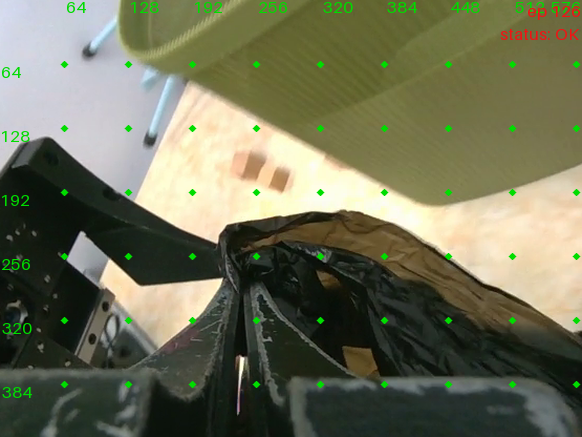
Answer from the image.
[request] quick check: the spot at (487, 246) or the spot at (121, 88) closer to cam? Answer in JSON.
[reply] {"estimate": "spot at (487, 246)"}
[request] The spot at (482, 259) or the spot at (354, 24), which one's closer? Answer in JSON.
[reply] {"estimate": "spot at (354, 24)"}
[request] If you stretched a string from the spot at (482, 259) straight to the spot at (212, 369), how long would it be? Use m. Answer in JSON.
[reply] {"estimate_m": 0.358}
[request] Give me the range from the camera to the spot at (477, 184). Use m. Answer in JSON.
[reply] {"estimate_m": 0.377}
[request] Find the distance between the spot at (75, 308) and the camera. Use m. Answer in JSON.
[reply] {"estimate_m": 0.234}
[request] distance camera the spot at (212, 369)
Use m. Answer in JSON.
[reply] {"estimate_m": 0.074}
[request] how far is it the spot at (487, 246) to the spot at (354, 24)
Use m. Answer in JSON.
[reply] {"estimate_m": 0.255}
